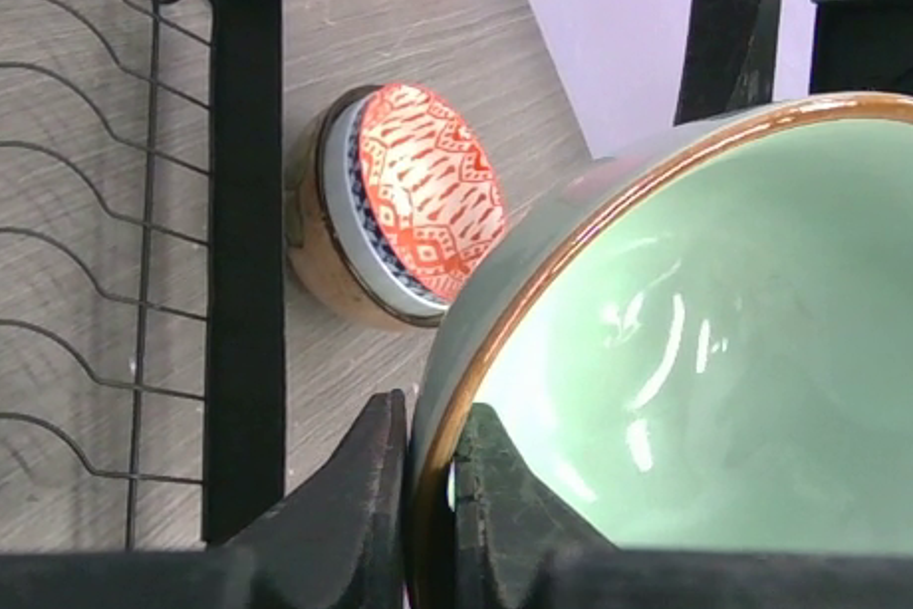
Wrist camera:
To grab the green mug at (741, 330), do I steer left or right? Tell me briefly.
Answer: The green mug at (741, 330) lies to the gripper's right.
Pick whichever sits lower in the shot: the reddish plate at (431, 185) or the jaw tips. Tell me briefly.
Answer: In the shot, the jaw tips appear lower than the reddish plate at (431, 185).
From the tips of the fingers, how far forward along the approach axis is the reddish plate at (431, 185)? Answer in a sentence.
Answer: Looking down the gripper's axis, the fingertips are behind the reddish plate at (431, 185) by 24.7cm.
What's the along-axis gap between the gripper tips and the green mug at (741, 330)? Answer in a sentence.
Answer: In the pointing direction, the distance still to close between the jaws and the green mug at (741, 330) is 2.2cm.
